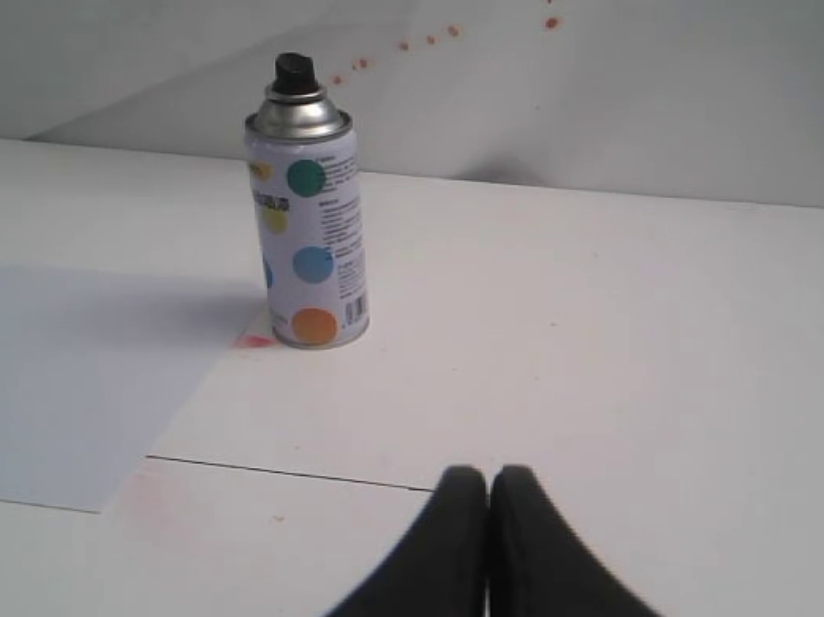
Operator: Could a parallel gripper set to 4 cm close around the spray can near (299,140)? Answer yes or no.
Robot: No.
Operator: How long do you think the spray can near (299,140) is (cm)?
Robot: 17.0 cm end to end.
Operator: Estimate the camera's range to the spray can near (299,140). Answer in cm.
Robot: That's 41.2 cm.
Operator: What depth would a depth sensor at the camera report for the paper near (89,356) (cm)?
Robot: Depth: 47.0 cm.
